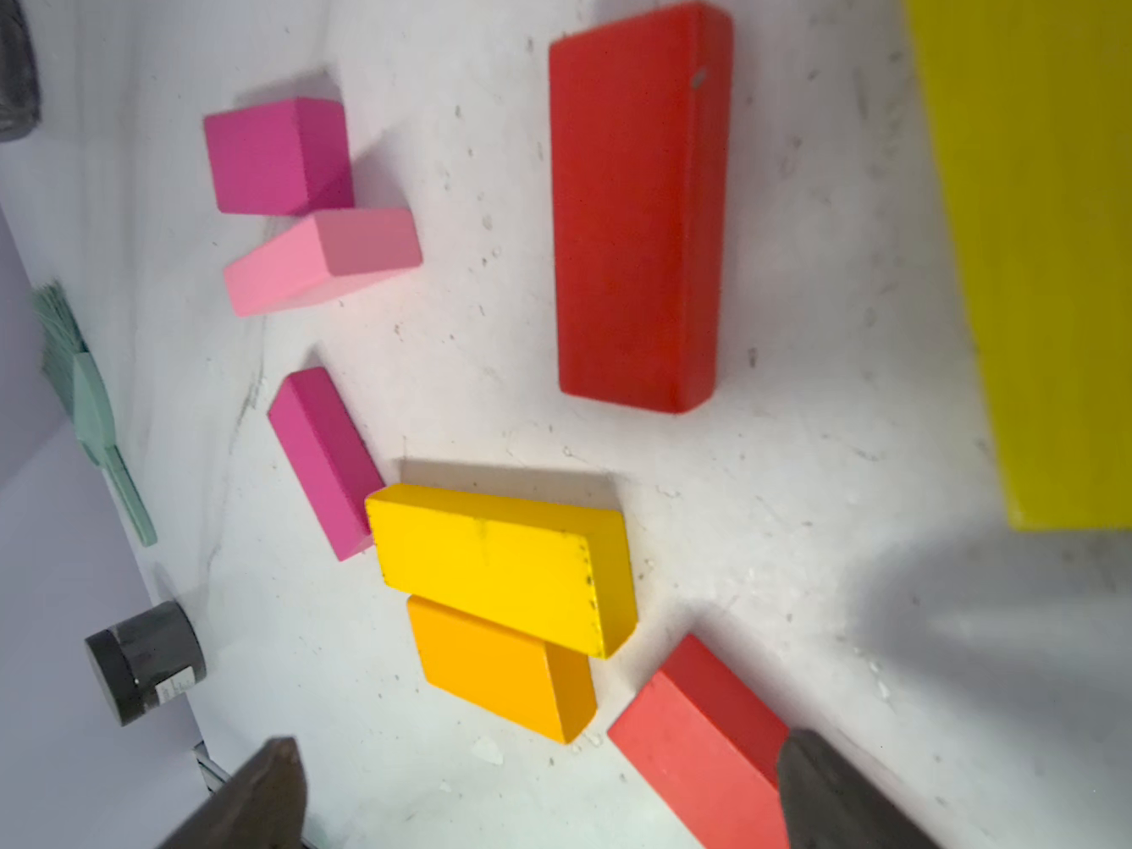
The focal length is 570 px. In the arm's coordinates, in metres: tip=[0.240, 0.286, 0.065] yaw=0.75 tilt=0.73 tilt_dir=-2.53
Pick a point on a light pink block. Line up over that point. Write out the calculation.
Light pink block: at (340, 251)
Spot straight below the gripper: (690, 612)
Error right in the image ≈ -0.087 m
Error up in the image ≈ 0.071 m
Image right, in the arm's axes = (cos(yaw), sin(yaw)) = (cos(0.75), sin(0.75)) = (0.732, 0.682)
Image up, in the arm's axes = (-sin(yaw), cos(yaw)) = (-0.682, 0.732)
Move = error right × image right + error up × image up = -0.087 × (0.732, 0.682) + 0.071 × (-0.682, 0.732) = (-0.112, -0.007) m
Goal = tip + move = (0.240, 0.286) + (-0.112, -0.007) = (0.128, 0.279) m
Length of the move = √((-0.112)² + (-0.007)²) = 0.112 m
Lined up to begin with (within 0.02 m)? 0.112 ≥ 0.02, so no
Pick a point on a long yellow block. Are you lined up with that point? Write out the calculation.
Long yellow block: at (521, 562)
Spot straight below the gripper: (690, 612)
Error right in the image ≈ -0.038 m
Error up in the image ≈ 0.004 m
Image right, in the arm's axes = (cos(yaw), sin(yaw)) = (cos(0.75), sin(0.75)) = (0.732, 0.682)
Image up, in the arm's axes = (-sin(yaw), cos(yaw)) = (-0.682, 0.732)
Move = error right × image right + error up × image up = -0.038 × (0.732, 0.682) + 0.004 × (-0.682, 0.732) = (-0.031, -0.023) m
Goal = tip + move = (0.240, 0.286) + (-0.031, -0.023) = (0.209, 0.263) m
Length of the move = √((-0.031)² + (-0.023)²) = 0.039 m
Lined up (within 0.02 m)? 0.039 ≥ 0.02, so no
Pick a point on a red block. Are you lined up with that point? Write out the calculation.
Red block: at (640, 75)
Spot straight below the gripper: (690, 612)
Error right in the image ≈ -0.011 m
Error up in the image ≈ 0.099 m
Image right, in the arm's axes = (cos(yaw), sin(yaw)) = (cos(0.75), sin(0.75)) = (0.732, 0.682)
Image up, in the arm's axes = (-sin(yaw), cos(yaw)) = (-0.682, 0.732)
Move = error right × image right + error up × image up = -0.011 × (0.732, 0.682) + 0.099 × (-0.682, 0.732) = (-0.076, 0.065) m
Goal = tip + move = (0.240, 0.286) + (-0.076, 0.065) = (0.164, 0.351) m
Length of the move = √((-0.076)² + 0.065²) = 0.100 m
Lined up (within 0.02 m)? 0.100 ≥ 0.02, so no
